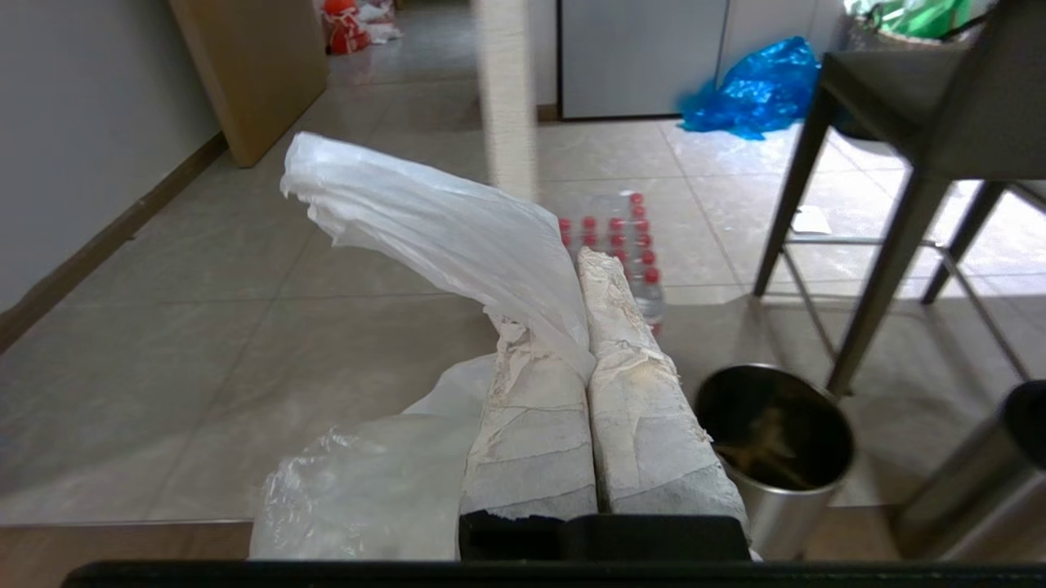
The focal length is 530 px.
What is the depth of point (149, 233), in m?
1.684
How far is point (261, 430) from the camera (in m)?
1.061
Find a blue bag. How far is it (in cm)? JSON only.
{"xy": [753, 91], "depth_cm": 209.4}
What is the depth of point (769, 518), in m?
0.615
